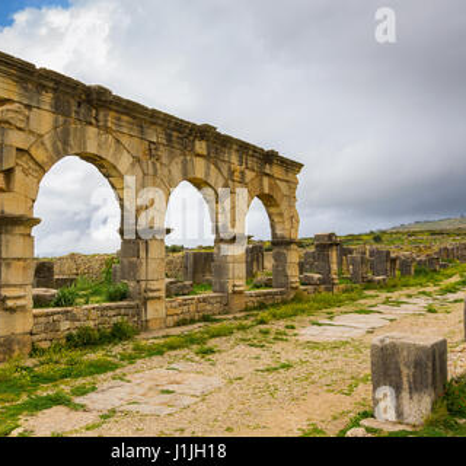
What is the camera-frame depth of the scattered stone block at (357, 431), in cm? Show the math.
Edge pixels: (345, 434), (371, 434)
Actual size across the view ~ 20.1 cm
Size in the image = 371 - 345 = 26 px
Focal length ~ 480 px
Depth = focal length * actual size / size in the image = 480 * 20.1 / 26 = 371.1 cm
